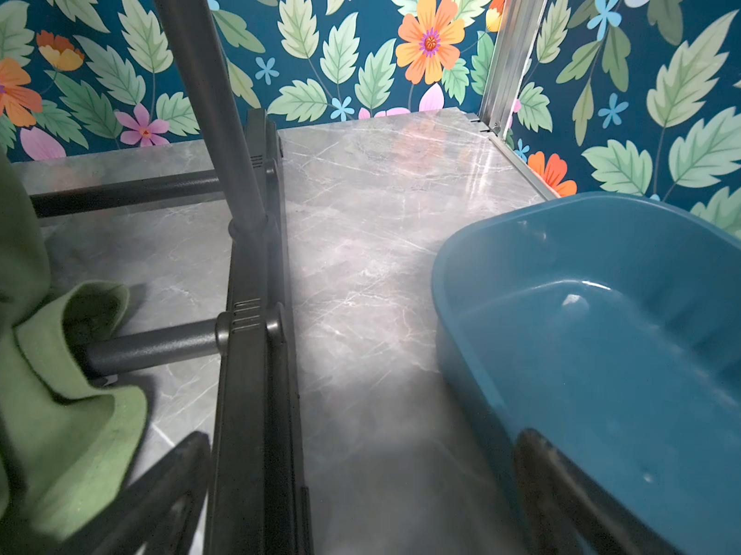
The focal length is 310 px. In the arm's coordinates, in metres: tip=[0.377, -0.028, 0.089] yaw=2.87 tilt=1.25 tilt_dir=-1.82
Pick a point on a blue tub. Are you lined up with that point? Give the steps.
Blue tub: pixel (612, 313)
Spot straight below the gripper: (362, 501)
Gap right in the image ≈ 0.165 m
Gap up in the image ≈ 0.097 m
Image right, in the arm's axes = (cos(yaw), sin(yaw)) = (cos(2.87), sin(2.87)) = (-0.963, 0.268)
Image up, in the arm's axes = (-sin(yaw), cos(yaw)) = (-0.268, -0.963)
Move = gap right * image right + gap up * image up = 0.165 * (-0.963, 0.268) + 0.097 * (-0.268, -0.963) = (-0.185, -0.049) m
Goal = tip + move = (0.377, -0.028) + (-0.185, -0.049) = (0.192, -0.077) m
Distance to move = sqrt((-0.185)^2 + (-0.049)^2) = 0.191 m
Lined up (within 0.02 m)? 0.191 >= 0.02, so no
